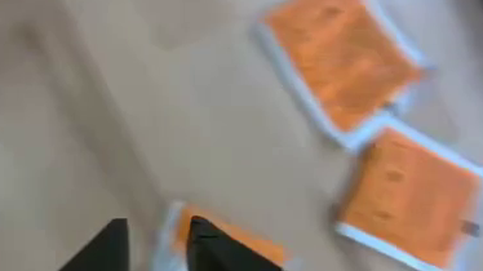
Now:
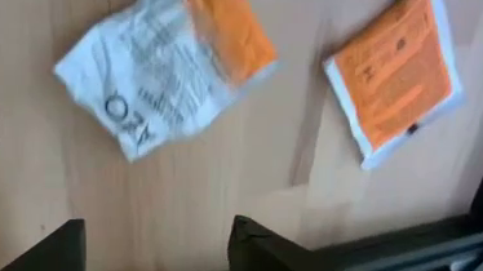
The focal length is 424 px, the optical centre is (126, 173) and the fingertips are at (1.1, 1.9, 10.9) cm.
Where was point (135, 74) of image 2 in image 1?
out of view
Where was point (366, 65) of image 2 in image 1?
[377, 211]
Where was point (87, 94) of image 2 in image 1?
out of view
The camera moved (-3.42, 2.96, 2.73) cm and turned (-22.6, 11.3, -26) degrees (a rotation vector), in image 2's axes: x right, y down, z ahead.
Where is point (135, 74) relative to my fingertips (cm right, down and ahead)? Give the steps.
In image 1: out of view, so can't triangulate
Depth by eye ~ 16.6 cm
Right of the camera = (x - centre x) * depth / focal length = (135 - 126) * 16.6 / 424 = 0.4 cm
Down from the camera = (y - centre y) * depth / focal length = (74 - 173) * 16.6 / 424 = -3.9 cm
From the fingertips = (right, down, depth) - fingertips = (0.4, -3.9, 16.6) - (1.1, 1.9, 10.9) = (-0.7, -5.8, 5.7) cm
Is that point where the fingertips would close? no
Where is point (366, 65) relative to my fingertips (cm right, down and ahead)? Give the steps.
In image 1: (377, 211)
Lens distortion: small
Without the rotation = (377, 211) rotated by (22.6, -11.3, 26) degrees = (274, 131)
Parallax in x = 274 - 366 = -92 px
Pixels from centre = 274 - 126 = 148 px
Depth = (focal length * move right - pixels from centre * move ahead) / parallax = (424 * (-3.42) - 148 * 2.73) / (-92) = (-1450.08 - 404.04) / (-92) = -1854.12 / (-92) = 20.2 cm
Right of the camera = (x - centre x) * depth / focal length = (366 - 126) * 20.2 / 424 = 11.4 cm
Down from the camera = (y - centre y) * depth / focal length = (65 - 173) * 20.2 / 424 = -5.1 cm
From the fingertips = (right, down, depth) - fingertips = (11.4, -5.1, 20.2) - (1.1, 1.9, 10.9) = (10.3, -7.0, 9.3) cm
Is that point where the fingertips would close? no
